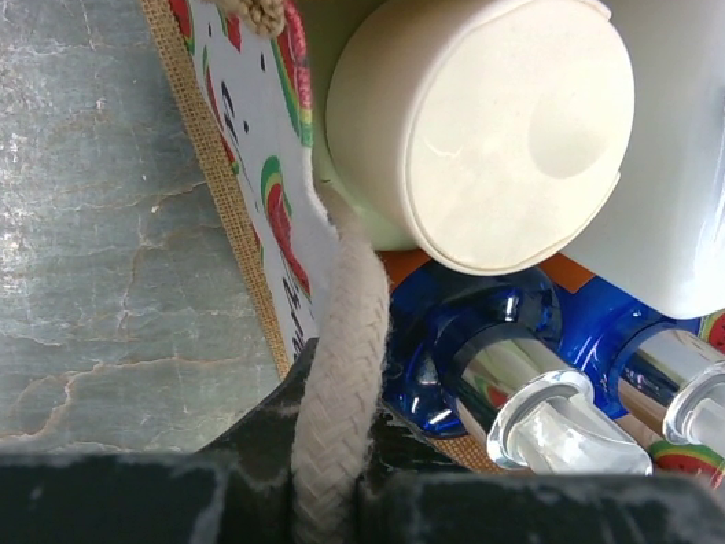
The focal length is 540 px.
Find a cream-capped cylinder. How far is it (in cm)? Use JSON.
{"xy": [478, 116], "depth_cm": 8.1}
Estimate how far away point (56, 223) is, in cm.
21.6
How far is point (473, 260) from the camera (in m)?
0.09
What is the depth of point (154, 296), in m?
0.24
